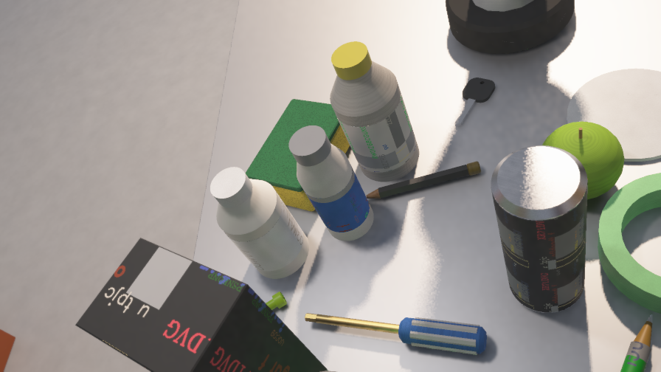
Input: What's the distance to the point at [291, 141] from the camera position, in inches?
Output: 17.6 inches from the camera.
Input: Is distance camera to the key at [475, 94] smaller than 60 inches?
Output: yes
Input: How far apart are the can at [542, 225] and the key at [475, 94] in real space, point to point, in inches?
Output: About 10.3 inches.
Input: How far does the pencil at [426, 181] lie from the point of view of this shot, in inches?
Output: I'd say 20.3 inches.
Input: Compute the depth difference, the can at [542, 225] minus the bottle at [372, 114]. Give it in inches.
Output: Roughly -5.6 inches.
